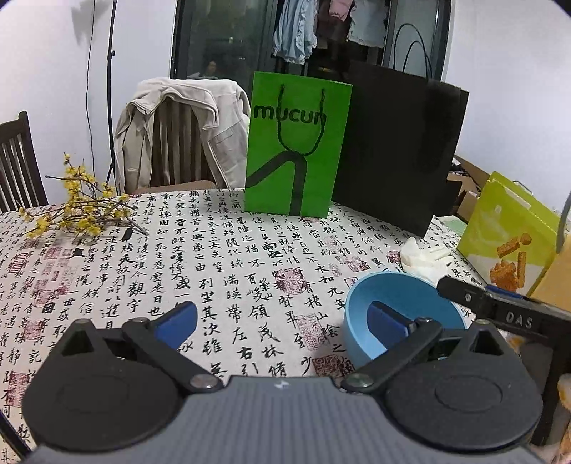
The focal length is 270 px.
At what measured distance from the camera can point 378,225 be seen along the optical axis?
570 millimetres

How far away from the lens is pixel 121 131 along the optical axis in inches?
36.54

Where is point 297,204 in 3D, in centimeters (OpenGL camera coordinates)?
(2.9, 6.7, -54.3)

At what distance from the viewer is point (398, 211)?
557 millimetres

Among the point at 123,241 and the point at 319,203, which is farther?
the point at 319,203

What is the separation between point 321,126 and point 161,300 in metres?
0.390

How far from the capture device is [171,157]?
1.123m

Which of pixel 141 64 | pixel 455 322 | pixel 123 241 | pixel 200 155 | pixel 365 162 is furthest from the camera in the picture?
pixel 141 64

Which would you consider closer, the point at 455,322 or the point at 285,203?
the point at 455,322

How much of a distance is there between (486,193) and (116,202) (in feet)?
2.463

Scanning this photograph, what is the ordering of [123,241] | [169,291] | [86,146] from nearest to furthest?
[169,291]
[123,241]
[86,146]

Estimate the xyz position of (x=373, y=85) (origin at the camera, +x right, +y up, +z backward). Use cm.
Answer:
(18.5, 31.4, -46.4)

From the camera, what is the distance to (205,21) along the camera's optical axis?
53.61 inches

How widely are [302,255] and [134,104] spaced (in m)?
0.973

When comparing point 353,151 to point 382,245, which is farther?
point 353,151

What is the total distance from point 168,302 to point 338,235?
1.098 feet

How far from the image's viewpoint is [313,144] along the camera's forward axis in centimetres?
47.4

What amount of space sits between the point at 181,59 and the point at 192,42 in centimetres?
15.6

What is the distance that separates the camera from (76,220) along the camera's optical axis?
431 mm

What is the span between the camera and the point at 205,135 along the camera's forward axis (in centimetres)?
106.8

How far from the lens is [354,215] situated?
23.23 inches

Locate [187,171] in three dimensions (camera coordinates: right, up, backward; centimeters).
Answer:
(-44.9, 31.0, -117.6)

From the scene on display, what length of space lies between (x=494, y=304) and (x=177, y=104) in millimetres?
1233
